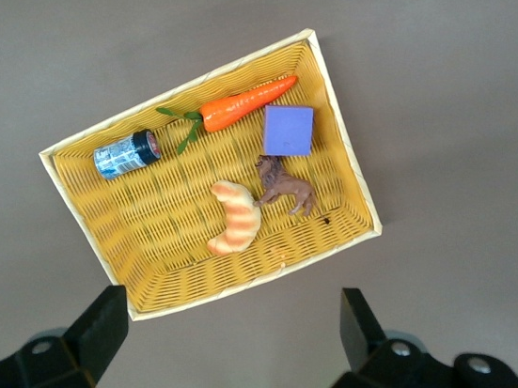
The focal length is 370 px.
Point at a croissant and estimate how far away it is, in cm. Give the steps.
Position in the image: (243, 216)
Opposite edges: (232, 252), (237, 184)
Span in pixels = √((237 − 232)² + (252 − 184)²) = 68 px
True span ≈ 10.1 cm
Depth = focal length × true span ÷ span in pixels = 370 × 10.1 ÷ 68 = 55.0 cm
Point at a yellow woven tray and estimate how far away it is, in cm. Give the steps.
Position in the image: (148, 221)
Opposite edges: (90, 243), (345, 131)
Span in pixels = √((345 − 90)² + (243 − 131)²) = 279 px
True span ≈ 38.2 cm
Depth = focal length × true span ÷ span in pixels = 370 × 38.2 ÷ 279 = 50.7 cm
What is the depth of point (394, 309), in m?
0.591
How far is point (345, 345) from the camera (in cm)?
13.9
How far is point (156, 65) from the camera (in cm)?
51.5
